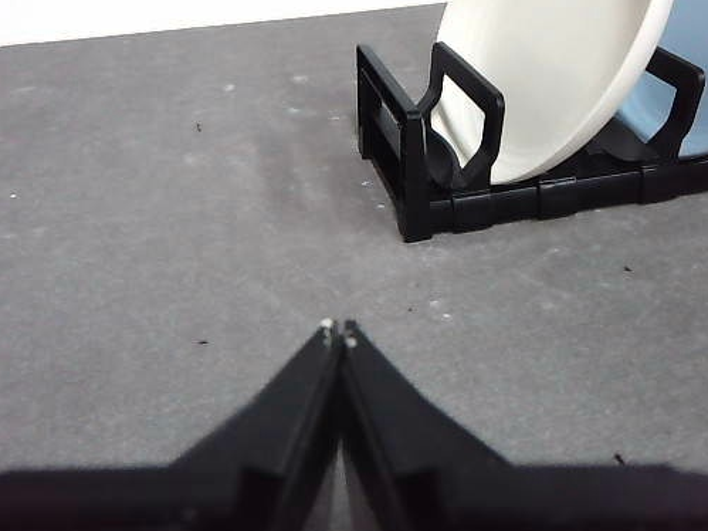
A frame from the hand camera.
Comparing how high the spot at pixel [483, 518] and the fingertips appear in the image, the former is lower.
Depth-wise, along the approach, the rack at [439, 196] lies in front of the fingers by 235 millimetres.
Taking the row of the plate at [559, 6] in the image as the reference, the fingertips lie below it.
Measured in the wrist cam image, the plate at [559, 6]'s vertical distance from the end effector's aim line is 52 millimetres up.
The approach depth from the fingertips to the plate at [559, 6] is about 291 millimetres.
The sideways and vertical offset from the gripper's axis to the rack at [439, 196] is 58 millimetres right and 49 millimetres down.
